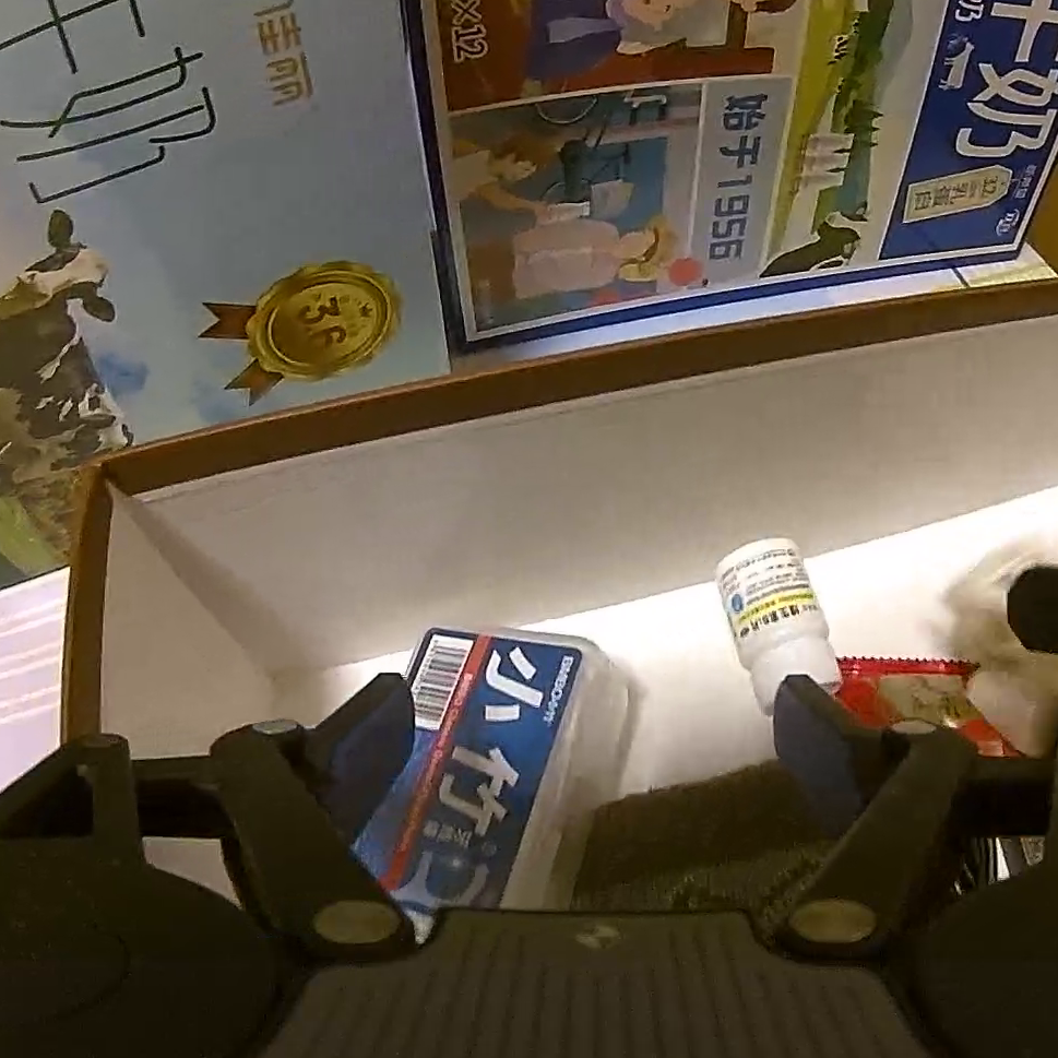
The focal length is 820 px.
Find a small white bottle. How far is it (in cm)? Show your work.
Position in the image: (773, 606)
Endpoints: (733, 639), (820, 606)
Apparent size = sqrt((820 - 733)**2 + (639 - 606)**2) = 93 px
True size ~ 2.7 cm
Distance = focal length * true size / apparent size = 820 * 2.7 / 93 = 23.8 cm
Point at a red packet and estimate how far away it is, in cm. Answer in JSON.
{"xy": [900, 689], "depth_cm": 21.0}
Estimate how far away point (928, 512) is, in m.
0.260
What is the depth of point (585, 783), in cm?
19.5
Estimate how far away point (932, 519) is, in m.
0.266
